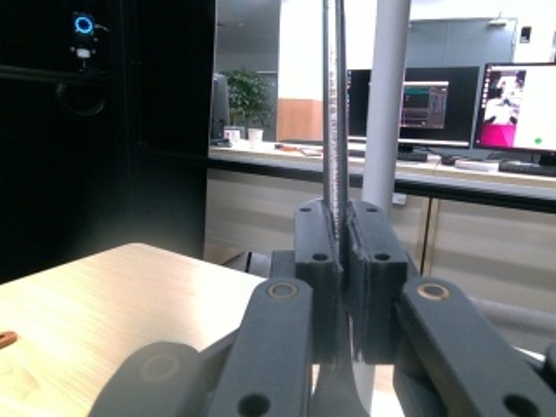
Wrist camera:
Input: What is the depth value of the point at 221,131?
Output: about 2215 millimetres
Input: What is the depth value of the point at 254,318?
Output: about 63 millimetres
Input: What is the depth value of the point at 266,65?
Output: about 4900 millimetres
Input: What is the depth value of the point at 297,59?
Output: about 4642 millimetres
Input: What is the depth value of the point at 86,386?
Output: about 401 millimetres
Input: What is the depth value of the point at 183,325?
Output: about 513 millimetres
